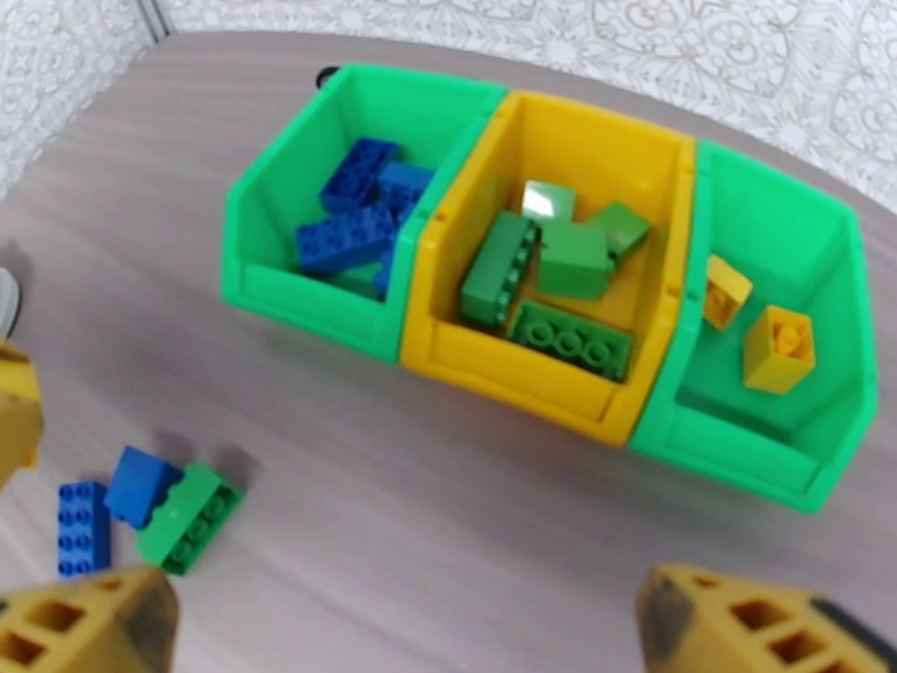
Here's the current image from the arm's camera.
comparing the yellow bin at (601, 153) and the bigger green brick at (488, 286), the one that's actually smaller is the bigger green brick.
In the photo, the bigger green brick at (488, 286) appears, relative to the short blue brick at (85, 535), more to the right.
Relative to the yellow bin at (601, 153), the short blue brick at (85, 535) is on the left in the image.
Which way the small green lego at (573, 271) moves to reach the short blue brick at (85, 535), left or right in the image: left.
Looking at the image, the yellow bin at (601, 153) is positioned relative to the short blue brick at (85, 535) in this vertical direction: up.
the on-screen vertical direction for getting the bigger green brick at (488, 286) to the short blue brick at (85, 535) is down
